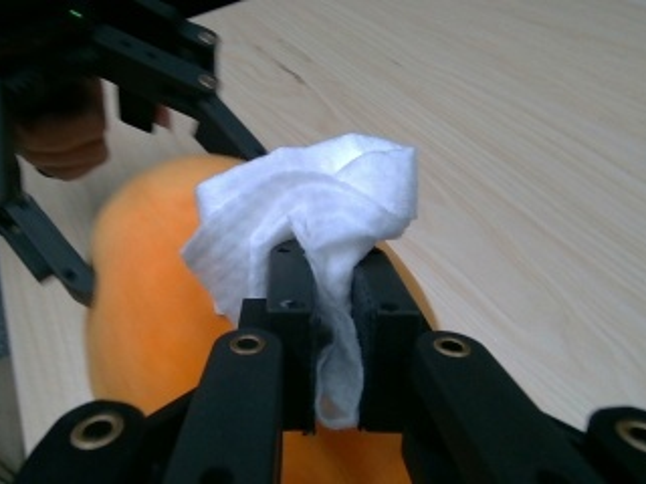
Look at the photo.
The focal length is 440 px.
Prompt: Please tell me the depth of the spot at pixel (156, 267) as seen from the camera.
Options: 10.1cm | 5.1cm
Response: 10.1cm

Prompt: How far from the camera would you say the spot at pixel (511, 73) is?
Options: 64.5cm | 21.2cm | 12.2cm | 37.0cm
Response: 37.0cm

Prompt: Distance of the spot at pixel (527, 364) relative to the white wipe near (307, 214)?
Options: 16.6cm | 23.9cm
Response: 16.6cm

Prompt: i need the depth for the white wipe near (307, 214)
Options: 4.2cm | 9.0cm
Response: 9.0cm

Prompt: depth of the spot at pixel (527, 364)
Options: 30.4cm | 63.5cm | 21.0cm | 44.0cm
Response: 21.0cm

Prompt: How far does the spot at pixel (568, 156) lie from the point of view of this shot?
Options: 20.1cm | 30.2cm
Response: 30.2cm

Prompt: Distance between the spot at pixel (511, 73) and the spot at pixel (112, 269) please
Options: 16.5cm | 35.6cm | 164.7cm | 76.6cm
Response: 35.6cm

